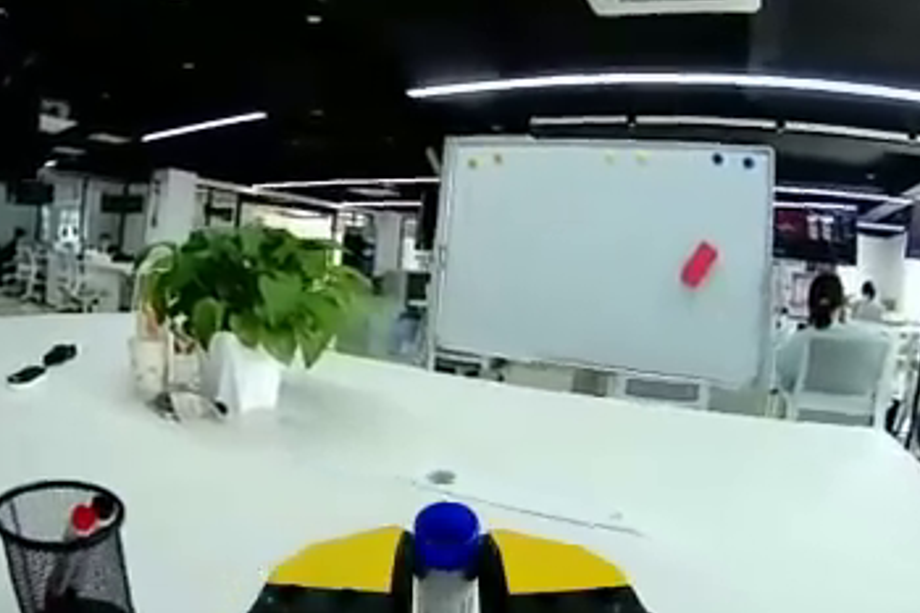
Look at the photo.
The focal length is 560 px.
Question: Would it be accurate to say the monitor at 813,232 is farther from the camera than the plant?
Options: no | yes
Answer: yes

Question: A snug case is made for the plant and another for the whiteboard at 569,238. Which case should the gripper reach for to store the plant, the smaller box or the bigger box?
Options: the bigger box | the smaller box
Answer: the smaller box

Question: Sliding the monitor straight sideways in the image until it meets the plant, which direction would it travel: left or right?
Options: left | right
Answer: left

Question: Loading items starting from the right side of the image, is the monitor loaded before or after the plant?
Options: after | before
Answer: before

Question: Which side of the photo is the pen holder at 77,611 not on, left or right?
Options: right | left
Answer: right

